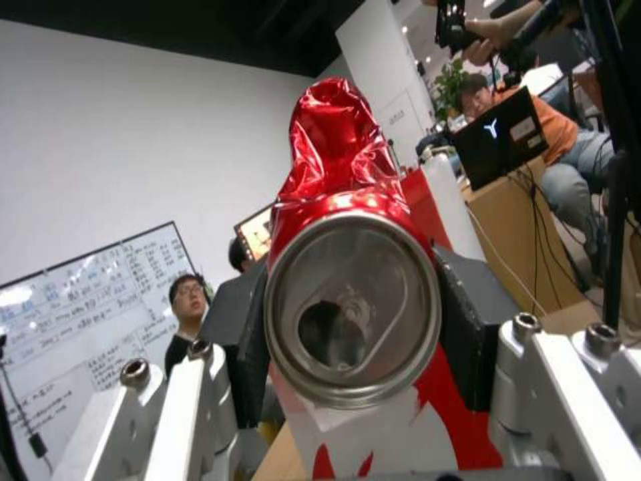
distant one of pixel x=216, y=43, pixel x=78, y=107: pixel x=216, y=43
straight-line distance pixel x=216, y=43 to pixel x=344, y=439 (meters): 4.36
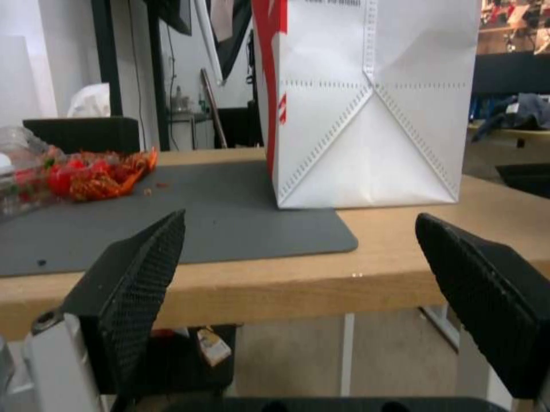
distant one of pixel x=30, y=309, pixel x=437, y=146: pixel x=437, y=146
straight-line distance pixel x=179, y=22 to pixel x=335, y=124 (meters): 1.33
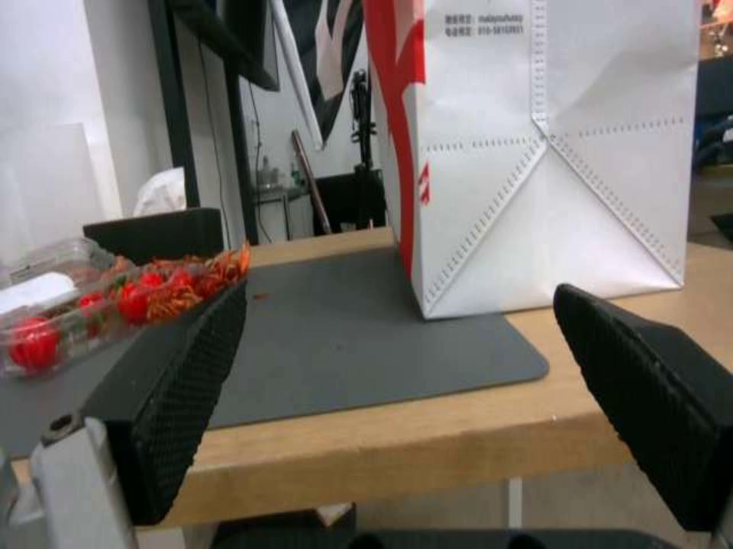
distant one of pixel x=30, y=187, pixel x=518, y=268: pixel x=30, y=187
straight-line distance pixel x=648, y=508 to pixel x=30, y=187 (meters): 1.72
